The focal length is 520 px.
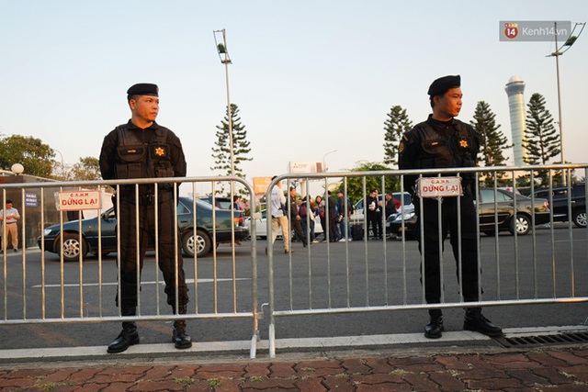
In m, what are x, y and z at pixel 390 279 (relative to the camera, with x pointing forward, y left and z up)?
(7.07, -1.32, -1.14)

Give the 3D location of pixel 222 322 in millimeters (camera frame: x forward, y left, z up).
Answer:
(4797, 656, -1168)

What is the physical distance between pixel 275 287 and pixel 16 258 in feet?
10.3

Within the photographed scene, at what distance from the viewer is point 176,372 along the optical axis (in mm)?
3342

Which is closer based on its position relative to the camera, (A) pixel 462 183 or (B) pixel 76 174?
(A) pixel 462 183

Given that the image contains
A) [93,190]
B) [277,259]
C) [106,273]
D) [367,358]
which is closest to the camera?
[367,358]

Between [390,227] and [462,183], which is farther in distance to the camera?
[390,227]

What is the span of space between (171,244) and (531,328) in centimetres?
292

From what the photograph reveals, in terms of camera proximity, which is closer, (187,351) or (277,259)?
(187,351)

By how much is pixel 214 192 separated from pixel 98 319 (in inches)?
55.5

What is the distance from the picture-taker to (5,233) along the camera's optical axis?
13.6 ft

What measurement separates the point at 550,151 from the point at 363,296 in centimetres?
6589

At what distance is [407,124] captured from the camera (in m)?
65.4

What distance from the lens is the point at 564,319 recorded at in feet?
14.6

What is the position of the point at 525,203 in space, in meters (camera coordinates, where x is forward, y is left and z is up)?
(4.41, -1.96, -0.06)

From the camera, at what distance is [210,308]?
5402mm

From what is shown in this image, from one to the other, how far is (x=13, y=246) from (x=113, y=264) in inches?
183

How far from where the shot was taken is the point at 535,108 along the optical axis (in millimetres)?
63125

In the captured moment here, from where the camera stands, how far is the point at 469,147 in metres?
4.32

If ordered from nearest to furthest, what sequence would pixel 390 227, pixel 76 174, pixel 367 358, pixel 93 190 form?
pixel 367 358
pixel 93 190
pixel 390 227
pixel 76 174

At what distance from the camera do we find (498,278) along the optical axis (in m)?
4.18

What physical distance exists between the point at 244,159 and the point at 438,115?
63.7 metres

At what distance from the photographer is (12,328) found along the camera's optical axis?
4770 millimetres
